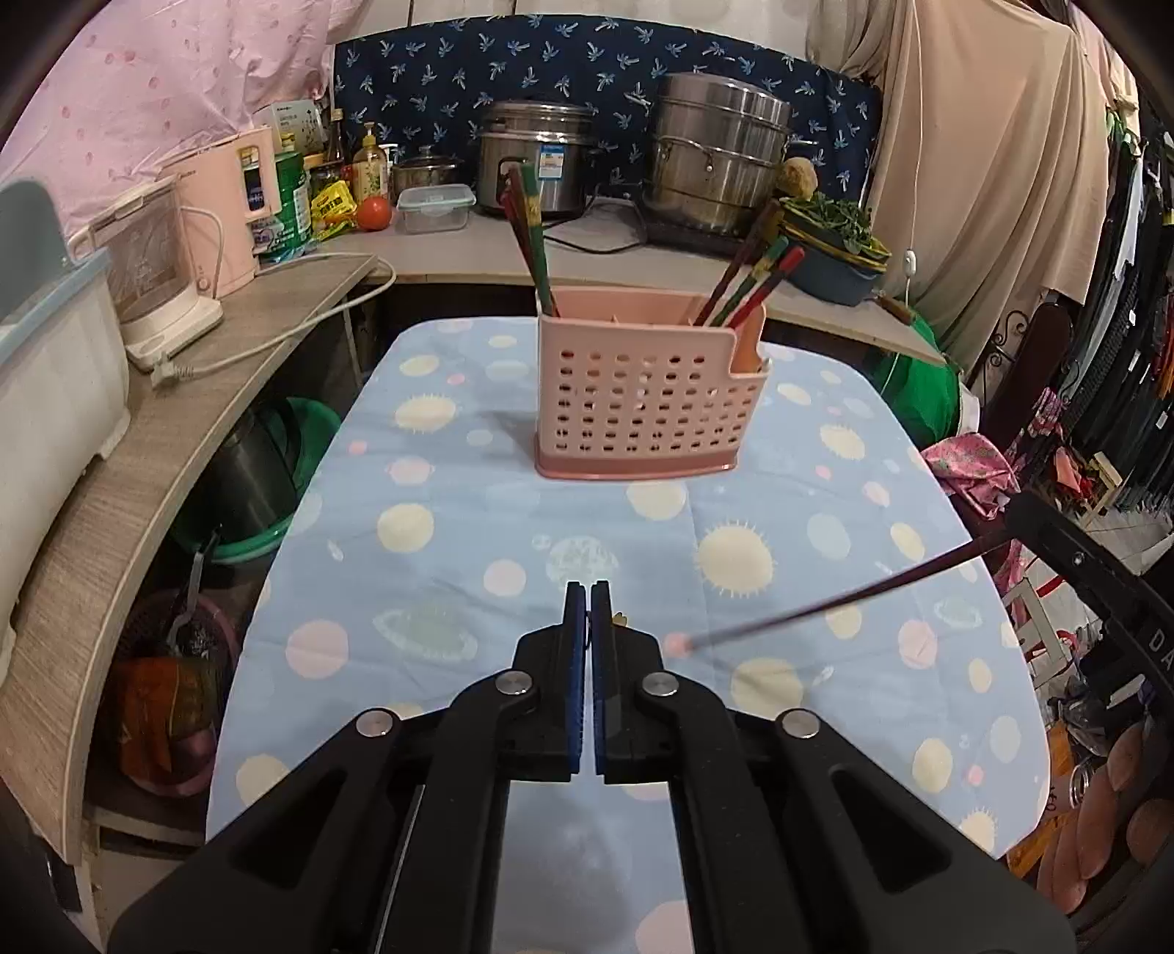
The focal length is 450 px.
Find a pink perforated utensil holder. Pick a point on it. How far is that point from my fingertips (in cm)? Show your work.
Where the fingertips would meet: at (587, 593), depth ≈ 13.1 cm
Pink perforated utensil holder: at (642, 395), depth ≈ 33.0 cm
Forward = object depth - fingertip depth = 33.0 - 13.1 = 19.9 cm
Right of the fingertips ≈ 4.0 cm
Down from the fingertips ≈ -9.4 cm
Distance = √(forward² + right² + down²) = √(19.9² + 4.0² + (-9.4)²) = 22.4 cm
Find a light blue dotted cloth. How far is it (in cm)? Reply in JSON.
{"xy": [430, 544], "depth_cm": 32.1}
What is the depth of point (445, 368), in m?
0.486
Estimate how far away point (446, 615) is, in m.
0.282
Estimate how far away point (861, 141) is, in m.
0.771
